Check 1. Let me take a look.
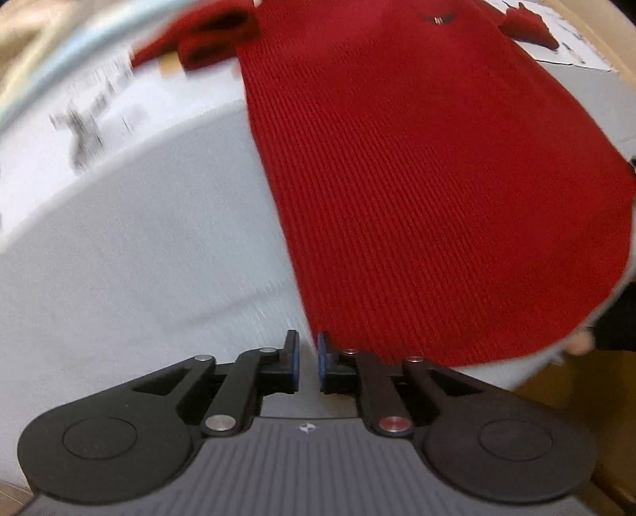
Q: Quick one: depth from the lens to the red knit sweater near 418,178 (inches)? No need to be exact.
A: 9
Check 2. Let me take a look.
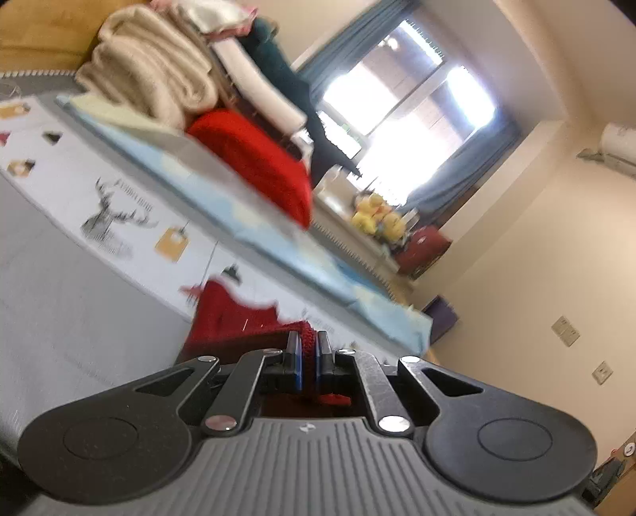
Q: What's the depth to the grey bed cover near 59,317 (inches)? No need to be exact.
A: 11
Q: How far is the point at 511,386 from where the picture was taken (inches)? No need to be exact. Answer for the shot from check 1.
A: 7
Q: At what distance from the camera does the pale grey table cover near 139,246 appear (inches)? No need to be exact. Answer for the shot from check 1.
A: 9
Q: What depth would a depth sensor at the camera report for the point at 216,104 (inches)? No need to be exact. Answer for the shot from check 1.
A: 11
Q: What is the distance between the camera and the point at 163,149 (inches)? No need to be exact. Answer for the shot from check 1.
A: 10
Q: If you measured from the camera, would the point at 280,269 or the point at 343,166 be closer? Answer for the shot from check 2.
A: point at 280,269
